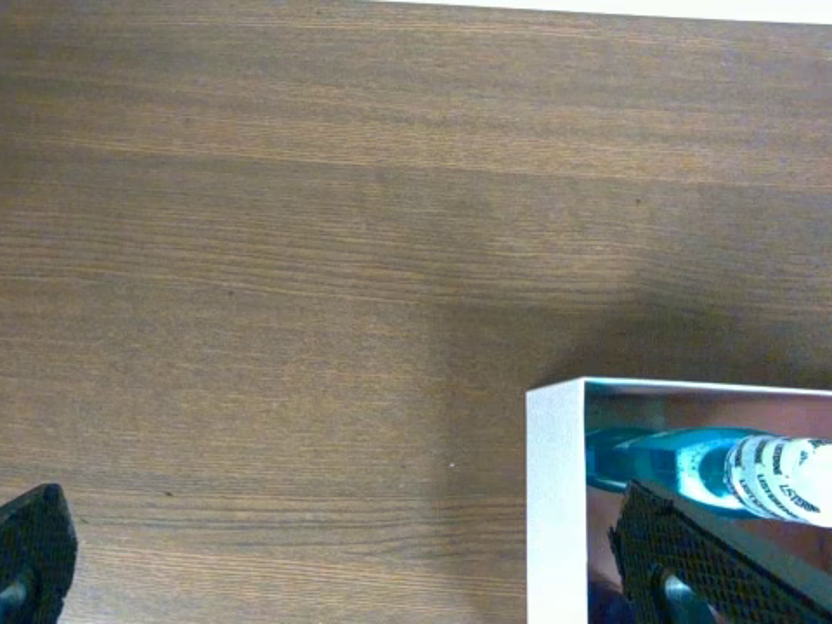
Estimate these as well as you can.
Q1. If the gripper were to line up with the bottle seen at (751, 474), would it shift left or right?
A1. Right, that's it.

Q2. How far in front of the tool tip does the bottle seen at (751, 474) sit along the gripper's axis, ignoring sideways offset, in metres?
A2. The bottle seen at (751, 474) is 0.104 metres ahead.

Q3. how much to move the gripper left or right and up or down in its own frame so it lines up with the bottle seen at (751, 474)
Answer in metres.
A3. It's 0.163 metres right and 0.085 metres down.

